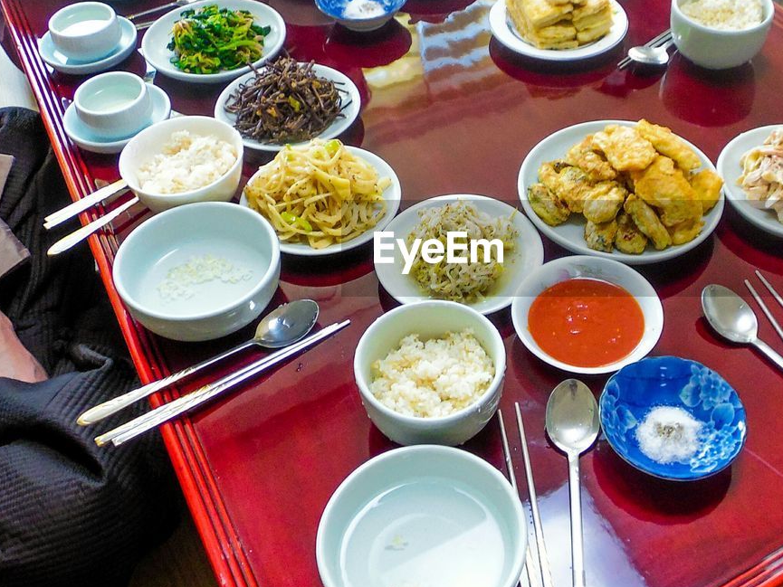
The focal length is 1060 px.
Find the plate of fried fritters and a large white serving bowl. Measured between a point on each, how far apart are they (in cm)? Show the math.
Plate of fried fritters: at (621, 190), depth: about 83.3 cm
Large white serving bowl: at (421, 545), depth: about 65.1 cm
Gap in the image plane: about 26.8 cm
Depth gap = 83.3 - 65.1 = 18.2 cm
Total distance = sqrt(gap in the image plane^2 + depth gap^2) = sqrt(26.8^2 + 18.2^2) = 32.4 cm
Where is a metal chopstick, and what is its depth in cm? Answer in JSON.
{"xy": [543, 552], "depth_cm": 66.0}
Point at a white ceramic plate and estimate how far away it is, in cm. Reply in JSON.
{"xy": [576, 222], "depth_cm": 85.2}
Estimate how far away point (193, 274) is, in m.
0.80
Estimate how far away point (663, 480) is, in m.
0.69
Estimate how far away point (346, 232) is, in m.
0.83
